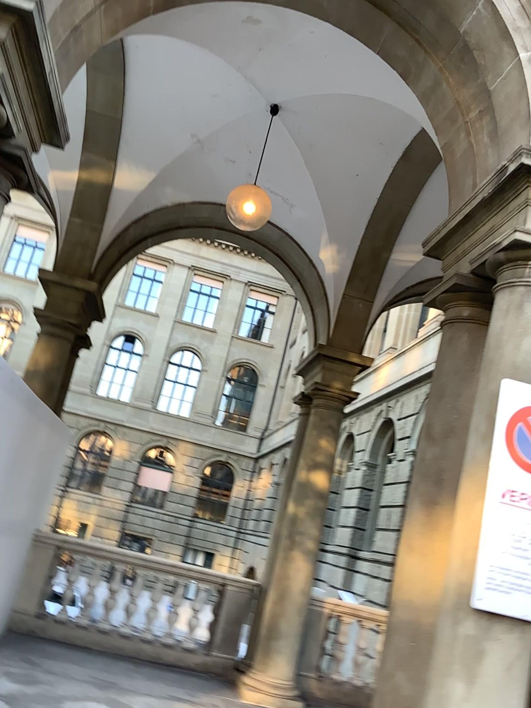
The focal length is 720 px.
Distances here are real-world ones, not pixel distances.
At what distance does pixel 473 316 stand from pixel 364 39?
85.3 inches

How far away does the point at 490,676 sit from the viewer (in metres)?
3.03

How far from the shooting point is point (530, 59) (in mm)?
3723

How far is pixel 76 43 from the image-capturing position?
423cm

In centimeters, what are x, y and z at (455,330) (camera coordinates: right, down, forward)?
(105, -13, 397)

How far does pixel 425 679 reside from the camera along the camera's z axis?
316 centimetres

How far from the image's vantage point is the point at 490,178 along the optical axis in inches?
150

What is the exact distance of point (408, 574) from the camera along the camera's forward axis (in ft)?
12.6

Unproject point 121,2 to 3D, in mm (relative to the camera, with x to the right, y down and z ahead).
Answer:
(-869, -2116, 4292)

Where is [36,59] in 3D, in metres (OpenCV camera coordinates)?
(-1.16, -1.49, 3.62)

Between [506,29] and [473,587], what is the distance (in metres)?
2.82

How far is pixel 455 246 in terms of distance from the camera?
4038mm

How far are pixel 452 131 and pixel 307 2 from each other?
1.31m

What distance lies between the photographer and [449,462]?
12.3 ft

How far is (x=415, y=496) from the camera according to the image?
3953 mm

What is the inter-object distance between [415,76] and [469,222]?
4.23 feet
